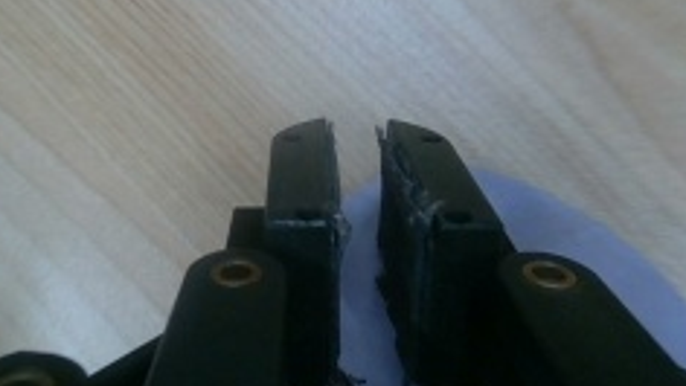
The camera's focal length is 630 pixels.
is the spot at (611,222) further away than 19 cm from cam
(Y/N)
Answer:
N.
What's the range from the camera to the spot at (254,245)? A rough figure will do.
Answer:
Around 8 cm.
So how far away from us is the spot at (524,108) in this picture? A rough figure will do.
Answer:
Around 14 cm.
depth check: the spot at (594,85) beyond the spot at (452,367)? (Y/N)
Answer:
Y.
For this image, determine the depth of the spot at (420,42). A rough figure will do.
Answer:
Around 14 cm.
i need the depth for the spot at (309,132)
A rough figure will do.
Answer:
Around 10 cm.
